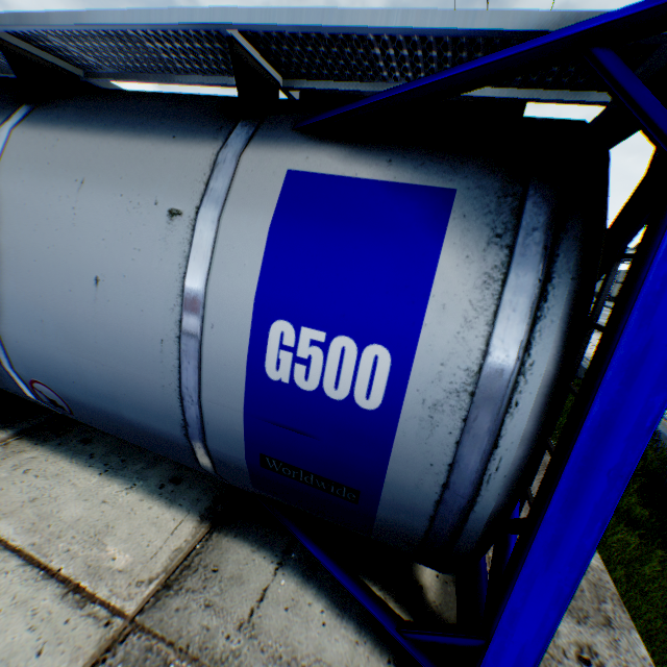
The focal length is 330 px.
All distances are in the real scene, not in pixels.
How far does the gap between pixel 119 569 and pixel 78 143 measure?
2532 mm

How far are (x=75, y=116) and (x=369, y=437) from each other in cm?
252

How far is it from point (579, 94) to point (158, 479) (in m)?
3.69

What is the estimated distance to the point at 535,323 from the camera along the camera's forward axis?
4.01 ft

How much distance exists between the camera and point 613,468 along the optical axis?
1.18m

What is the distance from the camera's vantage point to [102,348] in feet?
6.31

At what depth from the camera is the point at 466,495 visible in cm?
142

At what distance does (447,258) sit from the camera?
1.30 meters

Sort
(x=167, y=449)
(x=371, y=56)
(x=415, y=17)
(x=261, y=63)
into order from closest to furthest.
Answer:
1. (x=415, y=17)
2. (x=371, y=56)
3. (x=261, y=63)
4. (x=167, y=449)

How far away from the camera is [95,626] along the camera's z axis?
1.75m

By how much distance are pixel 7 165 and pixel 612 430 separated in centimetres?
333

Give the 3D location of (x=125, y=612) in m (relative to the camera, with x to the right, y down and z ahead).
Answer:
(-1.14, 1.53, 1.84)

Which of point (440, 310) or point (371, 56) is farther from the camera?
point (371, 56)

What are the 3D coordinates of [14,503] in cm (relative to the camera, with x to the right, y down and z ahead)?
(-224, 120, 234)

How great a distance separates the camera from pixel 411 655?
186 centimetres

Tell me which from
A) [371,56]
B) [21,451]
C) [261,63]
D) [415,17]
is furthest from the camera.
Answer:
[21,451]

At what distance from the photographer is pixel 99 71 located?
7.64ft

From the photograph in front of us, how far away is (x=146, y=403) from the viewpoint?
1973 millimetres

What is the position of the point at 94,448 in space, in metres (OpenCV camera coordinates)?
(-2.13, 1.03, 2.97)

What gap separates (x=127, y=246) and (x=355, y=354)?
1.32 metres

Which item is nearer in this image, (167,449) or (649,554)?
(167,449)

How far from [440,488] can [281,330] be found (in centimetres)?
99

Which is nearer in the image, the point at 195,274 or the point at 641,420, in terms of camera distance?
the point at 641,420
